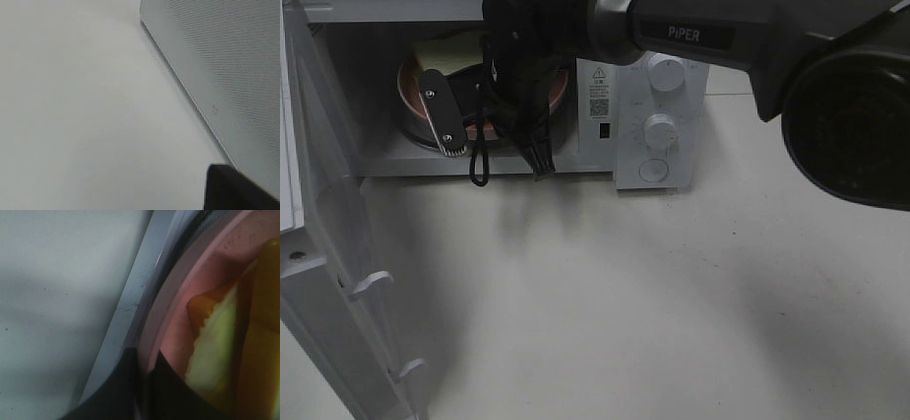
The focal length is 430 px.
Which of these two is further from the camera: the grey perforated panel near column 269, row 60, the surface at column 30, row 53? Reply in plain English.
Probably the surface at column 30, row 53.
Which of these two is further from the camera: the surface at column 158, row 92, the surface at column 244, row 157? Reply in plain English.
Probably the surface at column 158, row 92.
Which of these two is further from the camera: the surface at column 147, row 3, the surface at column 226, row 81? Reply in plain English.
Probably the surface at column 147, row 3.
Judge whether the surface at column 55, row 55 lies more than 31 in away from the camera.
no
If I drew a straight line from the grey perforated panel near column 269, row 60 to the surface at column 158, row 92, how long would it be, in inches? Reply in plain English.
Close to 6.8 in.
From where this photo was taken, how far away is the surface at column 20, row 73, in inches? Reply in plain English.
19.0 in or so.
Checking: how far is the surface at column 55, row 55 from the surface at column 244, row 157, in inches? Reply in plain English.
I'd say 9.5 in.
